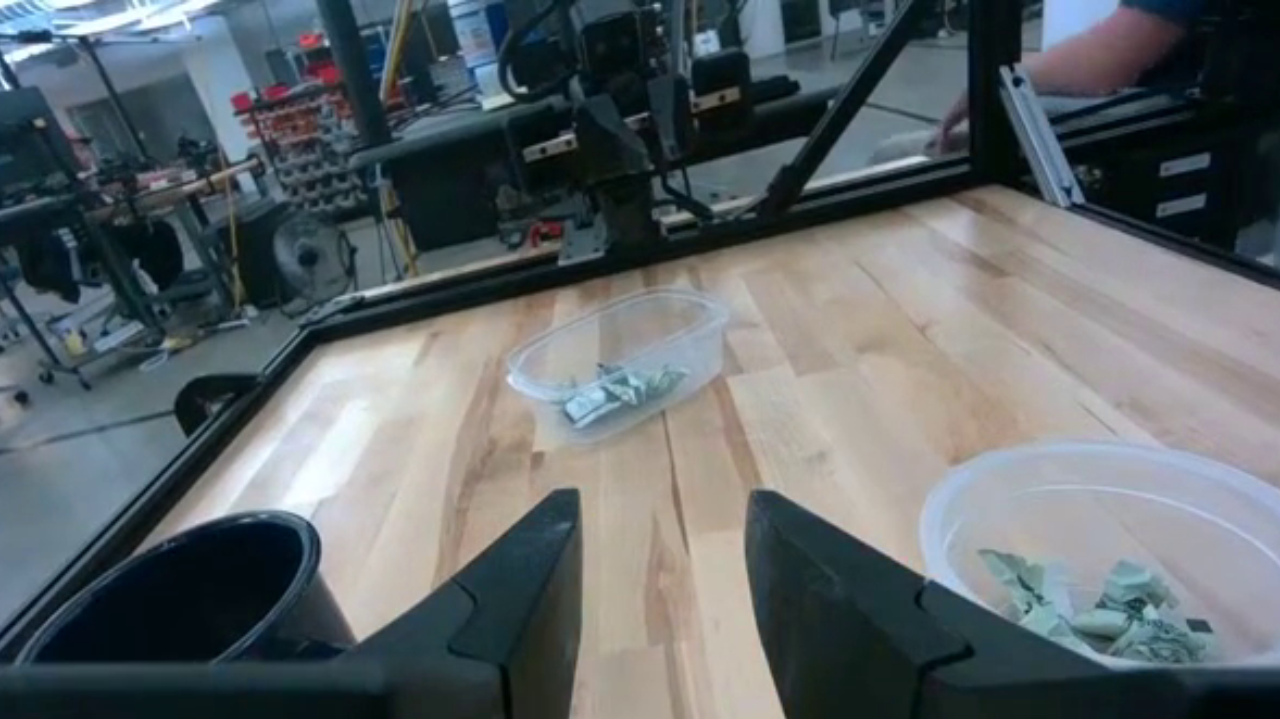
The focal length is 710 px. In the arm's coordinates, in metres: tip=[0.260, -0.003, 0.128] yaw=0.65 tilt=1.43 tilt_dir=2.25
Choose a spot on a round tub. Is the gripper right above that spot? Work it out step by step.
Round tub: at (1085, 541)
Where the gripper would land: below the image
Gap right in the image ≈ 0.145 m
Gap up in the image ≈ 0.123 m
Image right, in the arm's axes = (cos(yaw), sin(yaw)) = (cos(0.65), sin(0.65)) = (0.796, 0.605)
Image up, in the arm's axes = (-sin(yaw), cos(yaw)) = (-0.605, 0.796)
Move = gap right · image right + gap up · image up = 0.145 · (0.796, 0.605) + 0.123 · (-0.605, 0.796) = (0.041, 0.186) m
Target = tip + move = (0.260, -0.003) + (0.041, 0.186) = (0.301, 0.183) m
Length of the move = √(0.041² + 0.186²) = 0.190 m
Lined up (within 0.02 m)? 0.190 ≥ 0.02, so no
